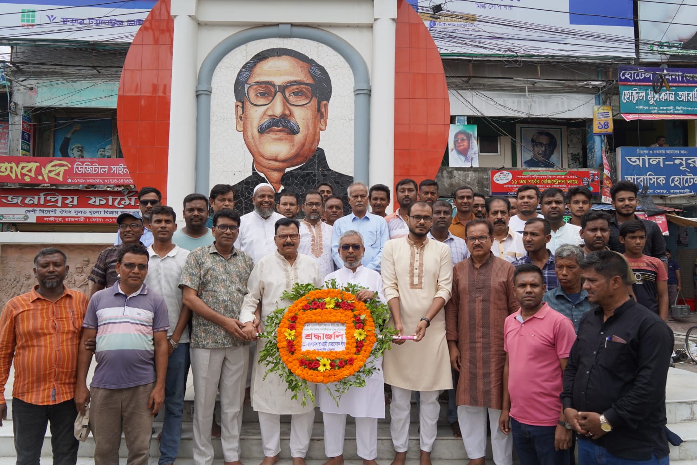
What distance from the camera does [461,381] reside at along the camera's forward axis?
4188mm

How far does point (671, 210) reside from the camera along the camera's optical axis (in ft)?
47.8

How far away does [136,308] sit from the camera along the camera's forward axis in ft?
12.3

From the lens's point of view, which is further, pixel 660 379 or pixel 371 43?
pixel 371 43

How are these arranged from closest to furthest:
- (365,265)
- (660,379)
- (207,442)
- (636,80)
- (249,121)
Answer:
(660,379)
(207,442)
(365,265)
(249,121)
(636,80)

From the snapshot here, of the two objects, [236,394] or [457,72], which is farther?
[457,72]

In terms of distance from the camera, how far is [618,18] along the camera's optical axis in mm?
16422

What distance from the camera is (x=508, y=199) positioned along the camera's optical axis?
17.3 feet

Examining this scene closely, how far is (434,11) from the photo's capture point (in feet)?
51.7

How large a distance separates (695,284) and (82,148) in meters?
18.7

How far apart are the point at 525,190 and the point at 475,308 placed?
70.5 inches

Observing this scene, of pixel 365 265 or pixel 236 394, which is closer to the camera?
pixel 236 394

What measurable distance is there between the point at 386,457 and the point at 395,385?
724 millimetres

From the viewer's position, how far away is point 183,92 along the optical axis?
24.6 feet

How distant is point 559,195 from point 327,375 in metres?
2.91

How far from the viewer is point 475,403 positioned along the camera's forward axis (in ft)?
13.4

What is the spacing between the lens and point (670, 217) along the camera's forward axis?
14484 mm

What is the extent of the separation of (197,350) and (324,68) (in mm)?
4910

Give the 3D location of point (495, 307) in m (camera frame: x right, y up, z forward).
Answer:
(1.15, -0.59, 4.19)

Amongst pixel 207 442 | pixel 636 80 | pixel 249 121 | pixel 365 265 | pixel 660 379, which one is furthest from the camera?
pixel 636 80

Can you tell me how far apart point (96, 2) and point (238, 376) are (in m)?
15.8

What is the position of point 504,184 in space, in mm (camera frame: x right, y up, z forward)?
(4474, 1363, 15250)

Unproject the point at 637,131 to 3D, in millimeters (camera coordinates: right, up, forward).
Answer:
(9319, 3241, 17172)
